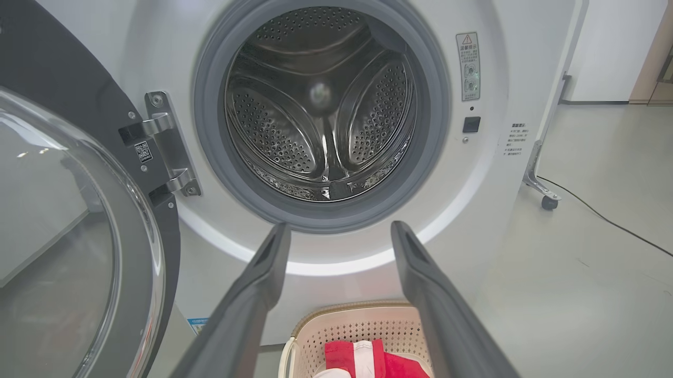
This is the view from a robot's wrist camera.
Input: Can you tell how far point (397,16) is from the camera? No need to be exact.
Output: Along the camera's viewing axis, point (397,16) is 0.27 m out.
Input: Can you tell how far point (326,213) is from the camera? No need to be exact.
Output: Along the camera's viewing axis, point (326,213) is 0.39 m out.
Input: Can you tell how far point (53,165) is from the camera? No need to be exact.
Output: Along the camera's viewing axis, point (53,165) is 0.19 m out.
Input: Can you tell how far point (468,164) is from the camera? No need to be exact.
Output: Along the camera's viewing axis, point (468,164) is 0.36 m out.
